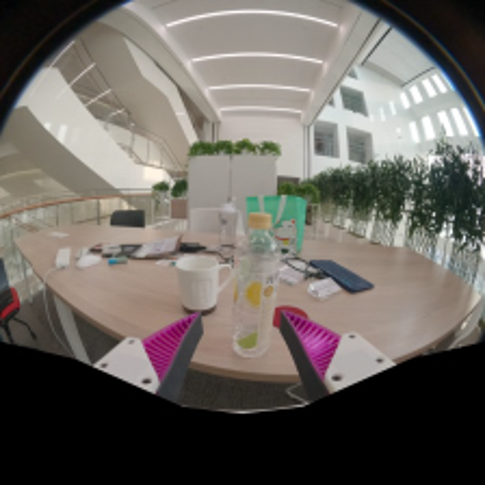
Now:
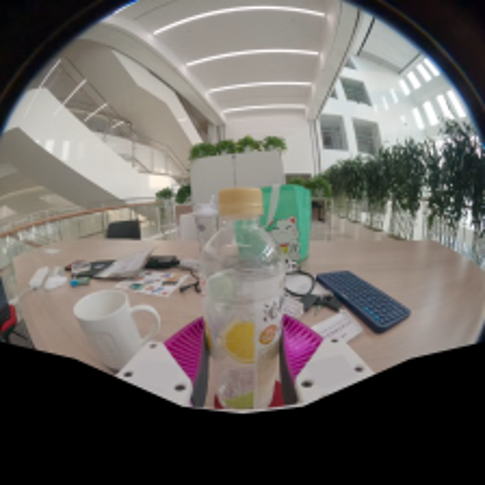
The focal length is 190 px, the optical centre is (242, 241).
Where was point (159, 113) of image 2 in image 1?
[159, 106]
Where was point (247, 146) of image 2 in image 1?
[245, 148]
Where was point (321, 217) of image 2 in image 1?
[308, 221]
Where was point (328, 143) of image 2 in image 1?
[319, 149]
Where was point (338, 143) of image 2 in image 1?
[330, 150]
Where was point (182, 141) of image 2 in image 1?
[178, 136]
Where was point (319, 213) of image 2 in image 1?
[306, 216]
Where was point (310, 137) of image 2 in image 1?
[303, 142]
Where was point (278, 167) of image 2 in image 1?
[272, 172]
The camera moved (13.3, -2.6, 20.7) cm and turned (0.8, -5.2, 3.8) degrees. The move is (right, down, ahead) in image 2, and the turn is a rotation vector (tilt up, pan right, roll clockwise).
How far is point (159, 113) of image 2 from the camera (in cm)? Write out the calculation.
In image 1: (159, 106)
Lens distortion: too large to triangulate
Estimated depth ≈ 497.2 cm
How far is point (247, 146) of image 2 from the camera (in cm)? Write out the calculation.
In image 1: (245, 148)
Lens distortion: too large to triangulate
Estimated depth ≈ 288.6 cm
